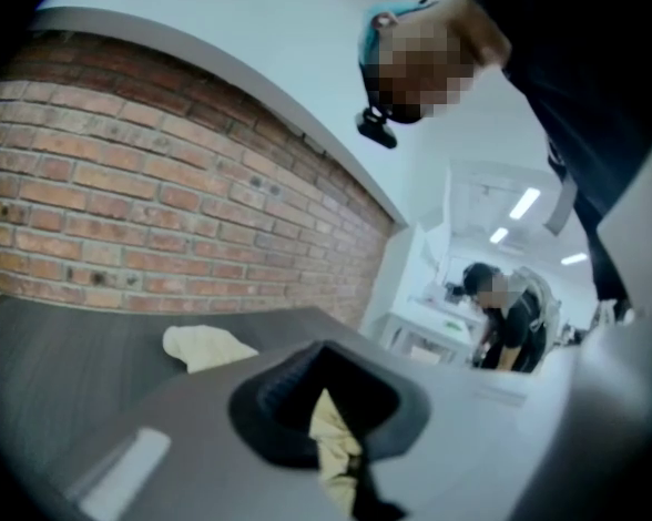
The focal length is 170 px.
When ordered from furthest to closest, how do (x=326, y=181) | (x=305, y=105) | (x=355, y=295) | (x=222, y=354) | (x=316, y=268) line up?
1. (x=355, y=295)
2. (x=316, y=268)
3. (x=326, y=181)
4. (x=305, y=105)
5. (x=222, y=354)

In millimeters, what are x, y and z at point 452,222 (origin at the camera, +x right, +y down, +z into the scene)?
(3695, -1111, 4126)

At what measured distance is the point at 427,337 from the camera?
900 millimetres

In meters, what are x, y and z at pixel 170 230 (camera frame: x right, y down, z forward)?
(-0.390, -0.077, 0.321)

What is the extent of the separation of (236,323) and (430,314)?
1.480 m

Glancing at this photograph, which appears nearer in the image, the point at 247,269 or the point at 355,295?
the point at 247,269

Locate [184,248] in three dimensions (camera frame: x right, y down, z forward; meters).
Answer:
(-0.372, -0.031, 0.359)

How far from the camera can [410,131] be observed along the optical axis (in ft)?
2.931

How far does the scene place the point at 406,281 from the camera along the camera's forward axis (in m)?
1.305

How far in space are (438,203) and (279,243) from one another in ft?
3.809

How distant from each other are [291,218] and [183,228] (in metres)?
0.347

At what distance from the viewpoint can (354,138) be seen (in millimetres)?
527

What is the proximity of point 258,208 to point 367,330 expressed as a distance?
4.058 ft

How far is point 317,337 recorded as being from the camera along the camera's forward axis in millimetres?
529

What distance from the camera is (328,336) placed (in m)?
0.557

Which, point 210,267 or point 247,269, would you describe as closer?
point 210,267

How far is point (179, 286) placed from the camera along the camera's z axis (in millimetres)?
363

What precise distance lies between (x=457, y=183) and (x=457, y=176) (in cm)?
18.9

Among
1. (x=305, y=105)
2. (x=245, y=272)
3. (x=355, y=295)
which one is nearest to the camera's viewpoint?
(x=305, y=105)

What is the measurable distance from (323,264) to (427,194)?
3.297 feet

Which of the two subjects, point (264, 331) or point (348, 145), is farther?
point (348, 145)

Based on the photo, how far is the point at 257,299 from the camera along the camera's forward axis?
565 millimetres

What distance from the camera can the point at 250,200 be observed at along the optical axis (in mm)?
460
